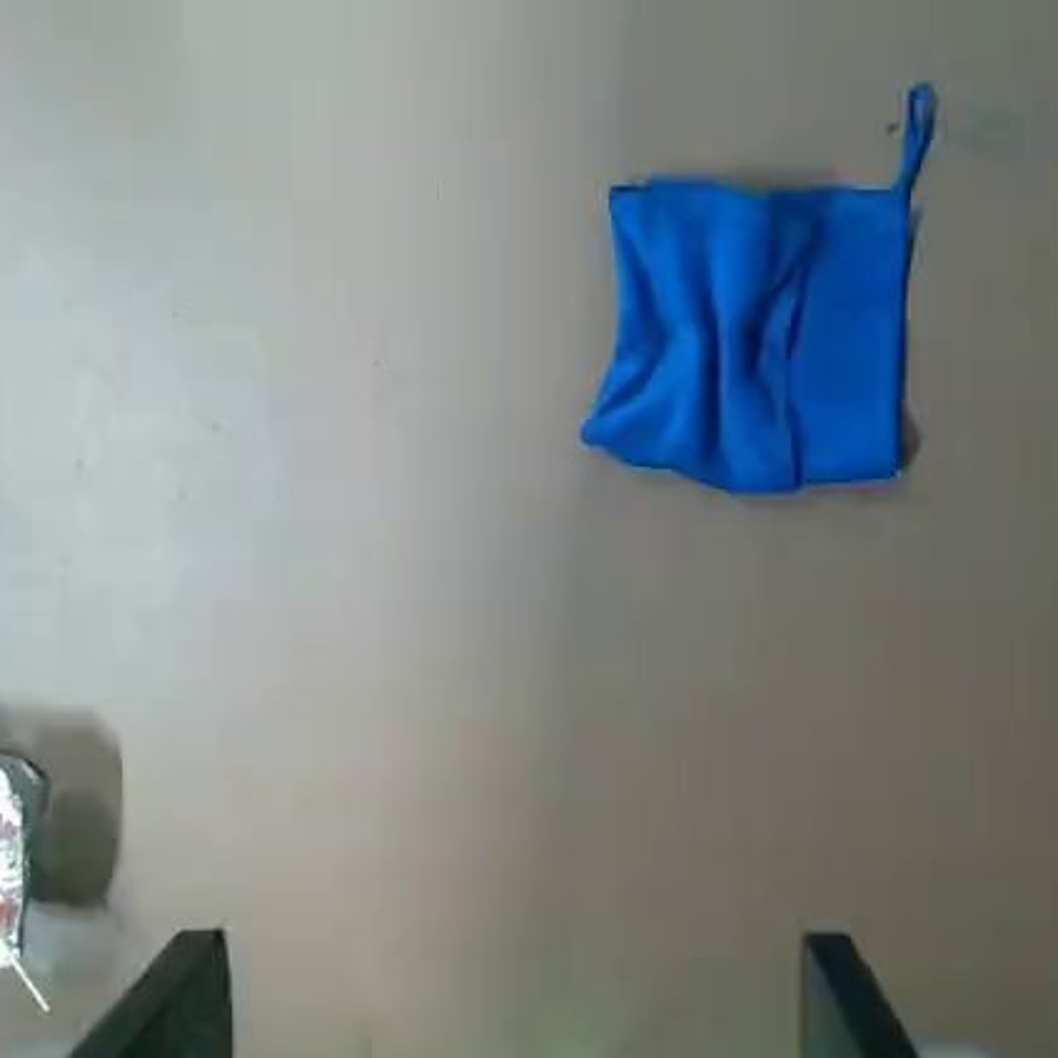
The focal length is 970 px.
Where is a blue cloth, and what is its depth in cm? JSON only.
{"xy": [757, 368], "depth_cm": 49.9}
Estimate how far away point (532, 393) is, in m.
0.52
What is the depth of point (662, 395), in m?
0.50
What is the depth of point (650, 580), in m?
0.55
